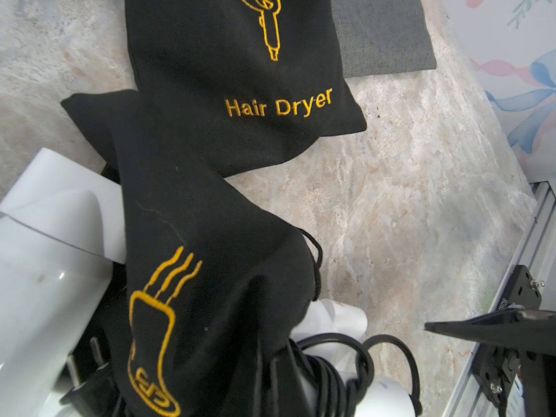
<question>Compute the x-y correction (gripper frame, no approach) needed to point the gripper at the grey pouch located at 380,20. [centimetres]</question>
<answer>right by 14.5 cm; up by 12.5 cm</answer>
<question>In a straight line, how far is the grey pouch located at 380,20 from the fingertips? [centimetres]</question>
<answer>37.0 cm</answer>
